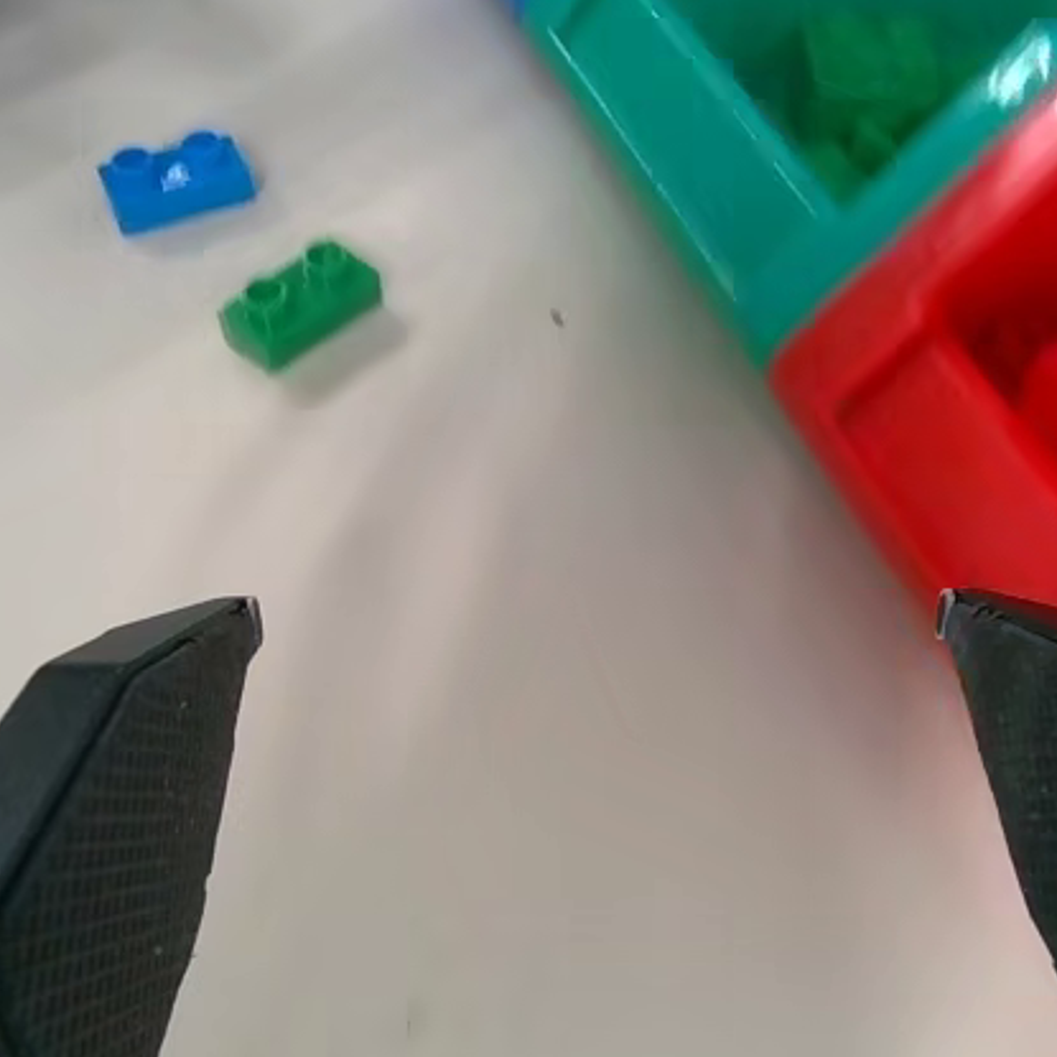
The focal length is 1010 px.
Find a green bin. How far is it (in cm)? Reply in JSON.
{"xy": [658, 26], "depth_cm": 19.6}
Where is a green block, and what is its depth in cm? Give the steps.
Pixel: (291, 306)
Edges: (231, 347), (362, 262)
Span in pixels = √((362 - 231)² + (347 - 262)²) = 156 px
Physical span ≈ 3.3 cm
Depth = focal length · physical span / span in pixels = 1010 · 3.3 / 156 = 21.4 cm
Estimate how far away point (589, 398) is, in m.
0.221
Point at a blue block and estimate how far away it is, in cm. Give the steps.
Pixel: (159, 189)
Edges: (108, 198), (243, 159)
Span in pixels = √((243 - 108)² + (198 - 159)²) = 141 px
Physical span ≈ 3.1 cm
Depth = focal length · physical span / span in pixels = 1010 · 3.1 / 141 = 22.2 cm
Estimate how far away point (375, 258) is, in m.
0.235
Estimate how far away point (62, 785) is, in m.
0.063
